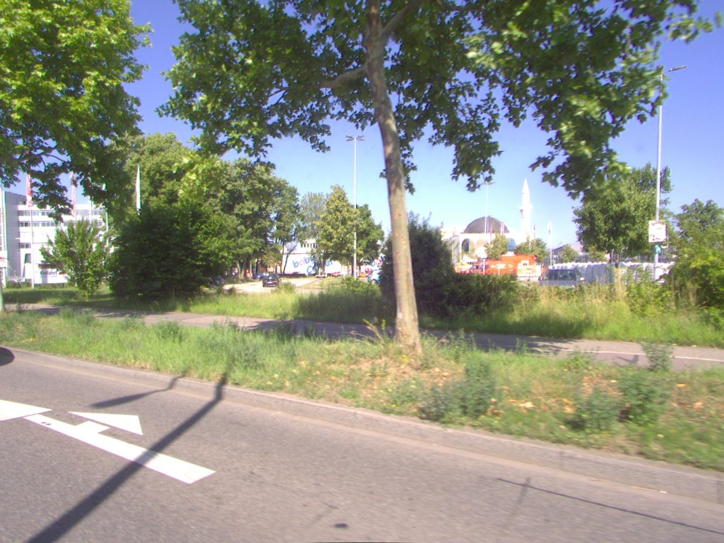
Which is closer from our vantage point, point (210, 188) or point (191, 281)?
point (210, 188)

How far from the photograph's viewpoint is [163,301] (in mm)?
20632

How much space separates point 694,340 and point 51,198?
72.0ft

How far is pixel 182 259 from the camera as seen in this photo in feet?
71.5

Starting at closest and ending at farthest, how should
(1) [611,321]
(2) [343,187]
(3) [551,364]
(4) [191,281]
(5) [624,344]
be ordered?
(3) [551,364] → (5) [624,344] → (1) [611,321] → (4) [191,281] → (2) [343,187]

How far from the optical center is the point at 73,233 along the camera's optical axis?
85.9ft

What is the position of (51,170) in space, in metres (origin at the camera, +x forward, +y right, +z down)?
(16.32, -11.44, -3.58)

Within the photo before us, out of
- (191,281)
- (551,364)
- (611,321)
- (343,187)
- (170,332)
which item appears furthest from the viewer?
(343,187)

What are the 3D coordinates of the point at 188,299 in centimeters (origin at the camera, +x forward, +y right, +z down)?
(2127, -833, 131)

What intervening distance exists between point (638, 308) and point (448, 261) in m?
5.88

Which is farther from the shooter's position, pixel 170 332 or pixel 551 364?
pixel 170 332

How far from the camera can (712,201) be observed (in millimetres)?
43892

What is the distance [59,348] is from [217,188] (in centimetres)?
436

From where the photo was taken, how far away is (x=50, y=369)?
7.61m

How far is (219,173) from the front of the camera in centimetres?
748

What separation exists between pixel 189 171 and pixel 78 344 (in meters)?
3.89

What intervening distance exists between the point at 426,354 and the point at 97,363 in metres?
5.43

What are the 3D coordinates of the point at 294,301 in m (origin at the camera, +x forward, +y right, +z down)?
(17.45, -2.65, 1.13)

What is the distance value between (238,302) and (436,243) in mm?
8404

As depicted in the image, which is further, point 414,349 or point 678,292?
point 678,292

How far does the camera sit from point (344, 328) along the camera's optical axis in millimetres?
12847

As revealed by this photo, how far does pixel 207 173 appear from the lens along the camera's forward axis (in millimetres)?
7599

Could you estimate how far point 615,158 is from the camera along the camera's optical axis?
5.81 metres
